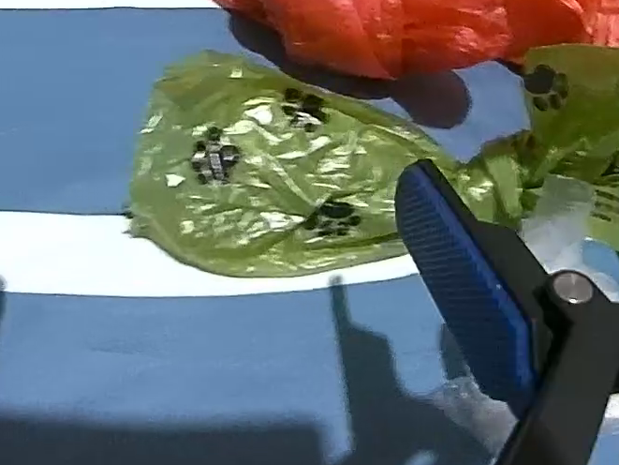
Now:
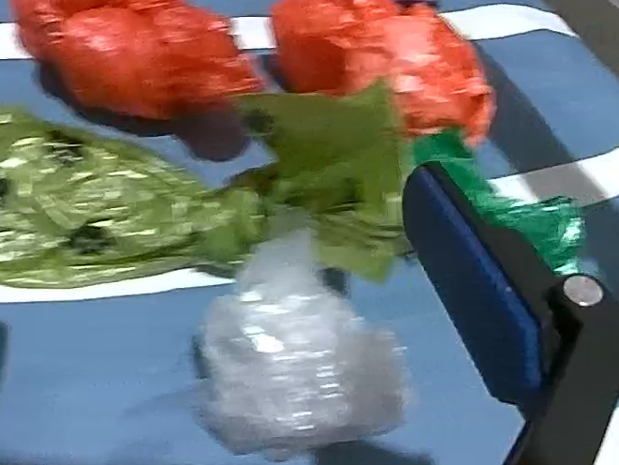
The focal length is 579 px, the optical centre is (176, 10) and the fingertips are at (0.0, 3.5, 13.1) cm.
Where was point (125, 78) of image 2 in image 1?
[359, 30]
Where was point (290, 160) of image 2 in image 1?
[566, 124]
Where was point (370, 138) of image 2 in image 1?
out of view
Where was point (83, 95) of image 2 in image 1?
[302, 49]
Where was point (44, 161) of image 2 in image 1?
[279, 125]
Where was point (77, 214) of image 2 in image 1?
[319, 187]
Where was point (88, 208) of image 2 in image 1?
[332, 181]
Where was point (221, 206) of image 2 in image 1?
[475, 178]
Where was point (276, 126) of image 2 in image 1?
[568, 84]
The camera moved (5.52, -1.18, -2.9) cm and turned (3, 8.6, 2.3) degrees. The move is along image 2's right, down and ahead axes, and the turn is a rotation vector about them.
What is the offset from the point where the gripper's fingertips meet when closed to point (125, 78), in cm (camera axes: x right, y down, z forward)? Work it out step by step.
In image 1: (359, 30)
Lens distortion: small
Corrected for the turn = (359, 30) rotated by (-3, -8.6, -2.3) degrees = (269, 54)
Disparity in x = 269 - 125 = 144 px
Pixels from centre = 269 - 176 = 93 px
Depth = (focal length * move right - pixels from centre * move ahead) / disparity = (579 * 5.52 - 93 * (-2.9)) / 144 = (3196.08 - (-269.7)) / 144 = 3465.78 / 144 = 24.1 cm
Right of the camera = (x - centre x) * depth / focal length = (125 - 176) * 24.1 / 579 = -2.1 cm
Down from the camera = (y - centre y) * depth / focal length = (78 - 10) * 24.1 / 579 = 2.8 cm
From the fingertips = (right, down, depth) - fingertips = (-2.1, 2.8, 24.1) - (0.0, 3.5, 13.1) = (-2.1, -0.7, 11.0) cm
Is that point where the fingertips would close? no
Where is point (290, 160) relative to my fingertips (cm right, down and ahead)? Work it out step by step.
In image 1: (566, 124)
Lens distortion: too large to triangulate
Depth: about 17.7 cm
Right of the camera: about 3.6 cm
Down from the camera: about 4.7 cm
From the fingertips = (right, down, depth) - fingertips = (3.6, 4.7, 17.7) - (0.0, 3.5, 13.1) = (3.6, 1.2, 4.6) cm
Is that point where the fingertips would close? no
